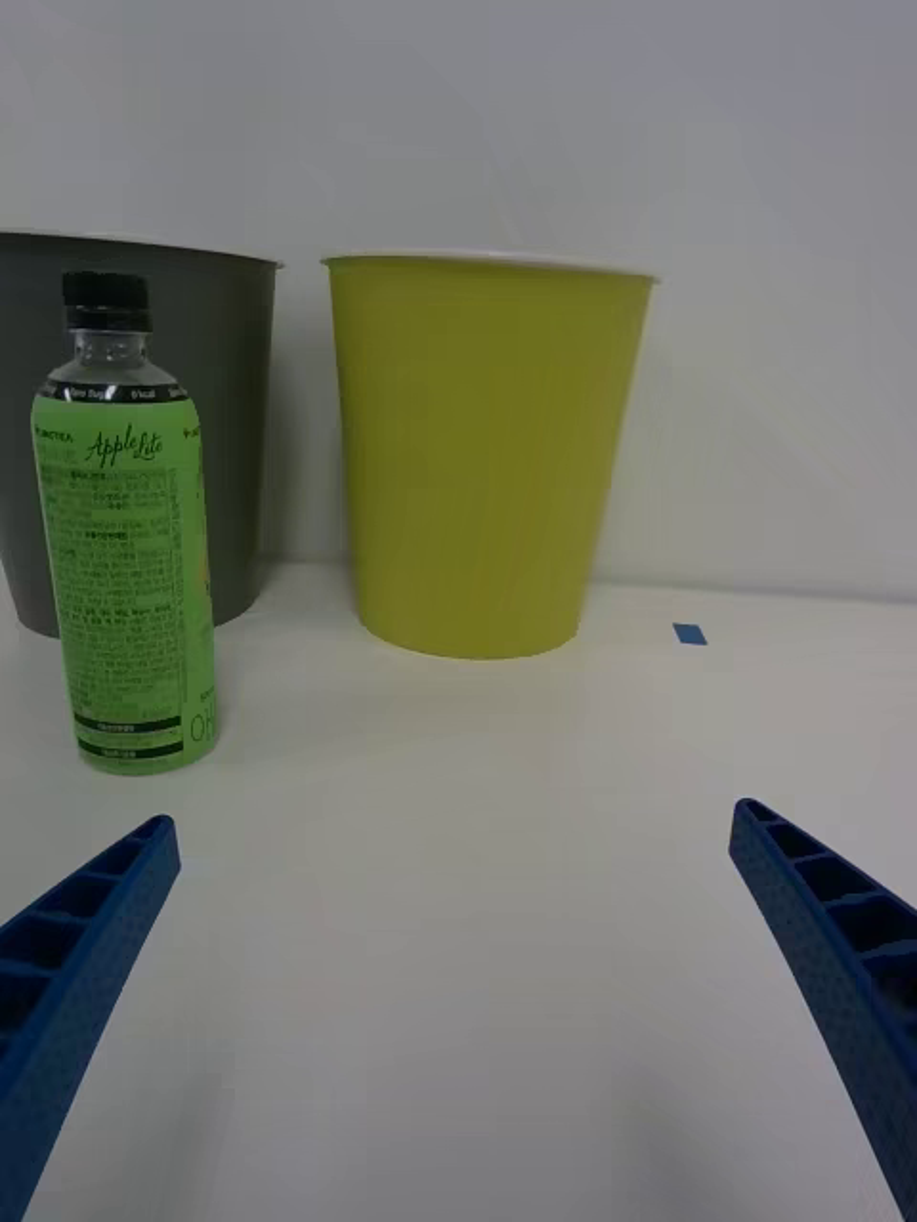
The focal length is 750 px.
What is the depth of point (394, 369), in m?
0.404
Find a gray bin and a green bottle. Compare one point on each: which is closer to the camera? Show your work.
Gray bin: at (211, 325), depth ~ 41.7 cm
Green bottle: at (119, 464), depth ~ 28.1 cm
Compare the depths: 28.1 < 41.7
Closer to the camera: green bottle
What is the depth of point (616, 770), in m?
0.361
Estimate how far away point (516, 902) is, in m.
0.274
